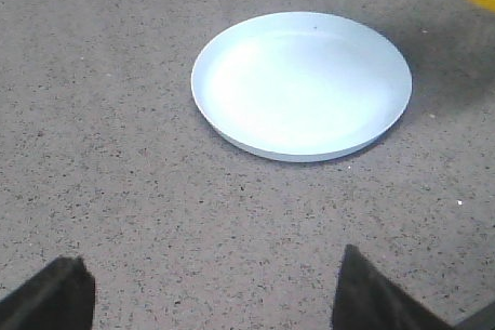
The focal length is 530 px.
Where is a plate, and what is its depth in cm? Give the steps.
Pixel: (297, 87)
Endpoints: (191, 87), (411, 87)
Span in the image = 411 - 191 = 220 px
Actual span ≈ 18.1 cm
Distance = focal length · actual span / span in the image = 530 · 18.1 / 220 = 43.6 cm
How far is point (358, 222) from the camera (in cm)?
37.3
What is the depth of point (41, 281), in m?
0.097
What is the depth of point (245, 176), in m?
0.406
